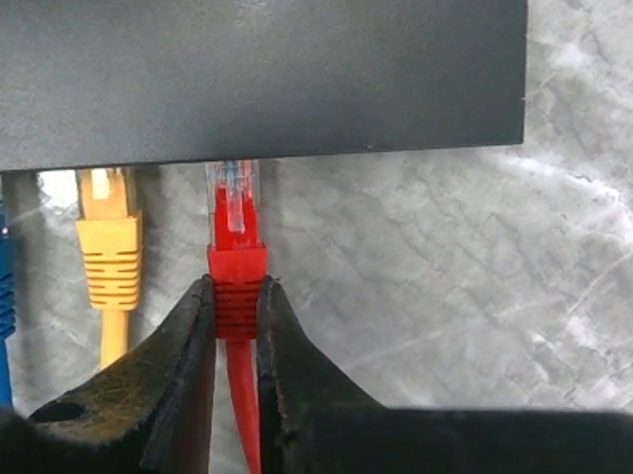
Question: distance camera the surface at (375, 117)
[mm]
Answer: 124 mm.

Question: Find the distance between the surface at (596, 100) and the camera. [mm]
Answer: 156 mm.

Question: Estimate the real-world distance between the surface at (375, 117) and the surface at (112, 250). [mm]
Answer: 63 mm.

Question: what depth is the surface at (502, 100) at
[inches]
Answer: 5.0 in.

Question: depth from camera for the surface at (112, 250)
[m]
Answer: 0.135 m.

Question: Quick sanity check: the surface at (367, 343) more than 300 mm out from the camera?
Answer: No.

